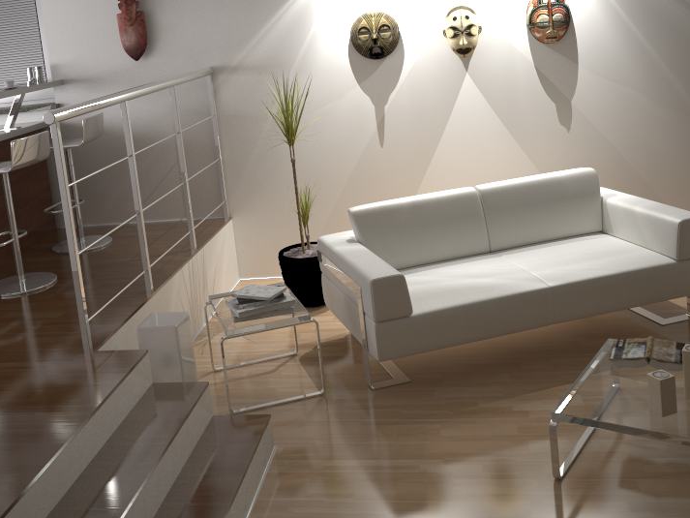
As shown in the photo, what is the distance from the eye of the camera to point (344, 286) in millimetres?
4287

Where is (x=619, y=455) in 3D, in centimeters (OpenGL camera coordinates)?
(103, -72, -343)

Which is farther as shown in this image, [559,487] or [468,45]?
[468,45]

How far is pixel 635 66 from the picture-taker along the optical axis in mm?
5231

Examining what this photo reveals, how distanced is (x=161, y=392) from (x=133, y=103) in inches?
108

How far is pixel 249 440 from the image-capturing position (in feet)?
11.4

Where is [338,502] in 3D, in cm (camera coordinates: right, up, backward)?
(-3, -87, -329)

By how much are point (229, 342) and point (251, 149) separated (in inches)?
57.1

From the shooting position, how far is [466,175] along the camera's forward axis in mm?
5569

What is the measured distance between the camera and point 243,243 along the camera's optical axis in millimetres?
5914

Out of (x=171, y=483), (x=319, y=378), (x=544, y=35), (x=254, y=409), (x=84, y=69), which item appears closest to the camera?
(x=171, y=483)

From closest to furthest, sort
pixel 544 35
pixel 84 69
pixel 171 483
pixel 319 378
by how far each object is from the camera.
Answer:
pixel 171 483, pixel 319 378, pixel 544 35, pixel 84 69

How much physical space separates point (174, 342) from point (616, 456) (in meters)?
1.86

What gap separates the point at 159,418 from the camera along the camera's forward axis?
337cm

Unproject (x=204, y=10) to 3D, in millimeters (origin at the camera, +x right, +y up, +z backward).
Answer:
(-936, 1652, -5460)

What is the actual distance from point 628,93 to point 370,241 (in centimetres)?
204

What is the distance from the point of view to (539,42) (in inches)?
207

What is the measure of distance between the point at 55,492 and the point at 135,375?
725mm

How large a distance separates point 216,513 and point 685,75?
3.88 m

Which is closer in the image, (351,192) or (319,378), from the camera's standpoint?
(319,378)

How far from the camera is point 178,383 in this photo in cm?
367

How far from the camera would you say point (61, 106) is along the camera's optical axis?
580cm

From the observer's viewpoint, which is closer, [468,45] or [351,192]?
[468,45]
